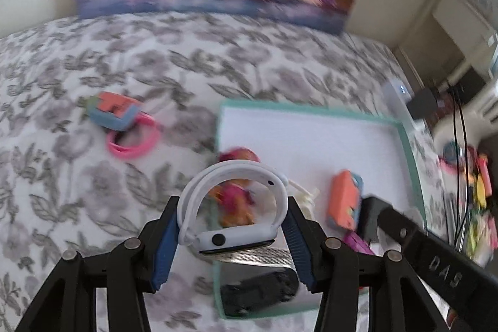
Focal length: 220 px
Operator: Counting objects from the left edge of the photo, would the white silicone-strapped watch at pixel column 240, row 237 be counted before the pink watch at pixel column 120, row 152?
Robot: no
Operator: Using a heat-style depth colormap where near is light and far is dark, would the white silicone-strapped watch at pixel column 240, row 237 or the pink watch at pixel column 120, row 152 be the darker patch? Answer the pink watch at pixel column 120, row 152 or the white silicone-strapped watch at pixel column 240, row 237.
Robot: the pink watch
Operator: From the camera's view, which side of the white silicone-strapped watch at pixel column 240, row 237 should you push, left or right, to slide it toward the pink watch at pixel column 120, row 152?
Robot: right
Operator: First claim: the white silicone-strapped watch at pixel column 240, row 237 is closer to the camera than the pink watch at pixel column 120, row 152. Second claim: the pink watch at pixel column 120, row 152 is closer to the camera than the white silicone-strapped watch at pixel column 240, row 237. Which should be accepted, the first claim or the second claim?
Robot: the first claim
